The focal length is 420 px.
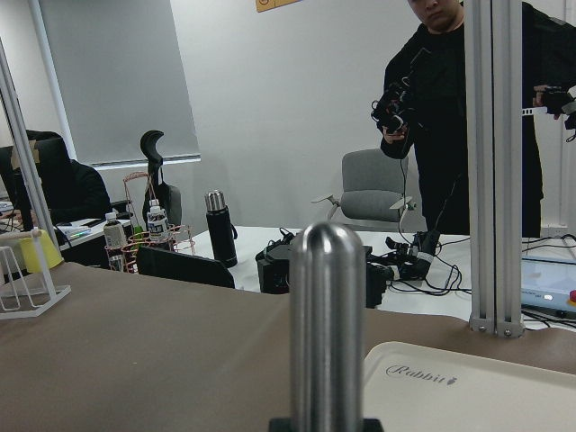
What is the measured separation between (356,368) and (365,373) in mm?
487

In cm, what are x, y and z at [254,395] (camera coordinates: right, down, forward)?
(-4.6, 24.0, 55.3)

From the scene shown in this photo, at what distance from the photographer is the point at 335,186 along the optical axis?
2.88m

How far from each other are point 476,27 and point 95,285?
0.97m

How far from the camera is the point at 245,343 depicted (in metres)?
0.68

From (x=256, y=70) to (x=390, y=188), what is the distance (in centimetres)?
124.6

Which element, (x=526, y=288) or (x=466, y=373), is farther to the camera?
(x=526, y=288)

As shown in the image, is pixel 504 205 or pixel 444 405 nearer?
pixel 444 405

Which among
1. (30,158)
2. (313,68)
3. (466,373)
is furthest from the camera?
(313,68)

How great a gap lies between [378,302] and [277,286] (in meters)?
0.24

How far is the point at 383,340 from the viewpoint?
0.63 m

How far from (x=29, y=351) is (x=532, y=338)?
83.3cm

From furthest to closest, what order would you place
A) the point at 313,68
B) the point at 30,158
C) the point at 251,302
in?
the point at 313,68 > the point at 30,158 > the point at 251,302

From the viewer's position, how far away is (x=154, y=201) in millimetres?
1396

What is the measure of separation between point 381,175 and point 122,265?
68.47 inches

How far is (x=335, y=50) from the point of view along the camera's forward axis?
8.536 ft

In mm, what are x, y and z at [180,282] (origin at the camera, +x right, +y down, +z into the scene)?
(-254, 158, 973)

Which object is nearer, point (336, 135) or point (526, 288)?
point (526, 288)

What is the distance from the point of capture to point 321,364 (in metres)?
0.10

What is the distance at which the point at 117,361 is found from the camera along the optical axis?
0.68 m

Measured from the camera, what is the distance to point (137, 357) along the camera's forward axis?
0.68 metres

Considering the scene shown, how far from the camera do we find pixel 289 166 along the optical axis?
9.844 feet

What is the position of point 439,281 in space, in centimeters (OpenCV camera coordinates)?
(37.0, 16.4, 102.3)
